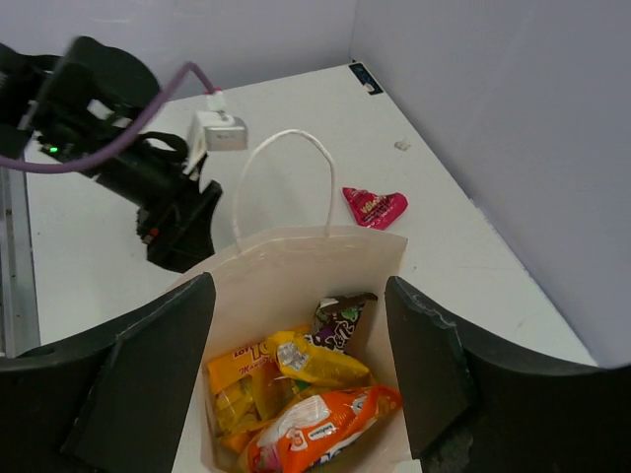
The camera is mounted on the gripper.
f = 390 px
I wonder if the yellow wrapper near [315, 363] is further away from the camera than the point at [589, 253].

no

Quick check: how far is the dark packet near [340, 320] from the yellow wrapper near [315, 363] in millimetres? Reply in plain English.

Going straight from the dark packet near [340, 320] to the yellow wrapper near [315, 363] covers 58 mm.

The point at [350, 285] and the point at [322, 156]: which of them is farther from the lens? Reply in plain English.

Looking at the point at [350, 285] and the point at [322, 156], the one further back is the point at [322, 156].

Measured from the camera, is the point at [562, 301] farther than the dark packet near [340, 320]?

yes

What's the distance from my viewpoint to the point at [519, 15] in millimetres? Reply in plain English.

The distance from the camera to the point at [519, 15] is 506 mm.

